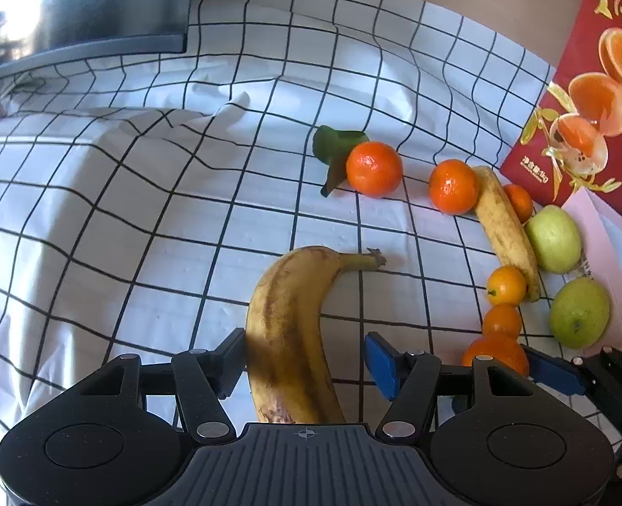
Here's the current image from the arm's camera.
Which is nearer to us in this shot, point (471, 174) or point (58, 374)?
point (58, 374)

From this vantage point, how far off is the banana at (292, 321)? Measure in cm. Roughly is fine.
13 cm

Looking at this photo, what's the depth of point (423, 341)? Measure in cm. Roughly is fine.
18 cm

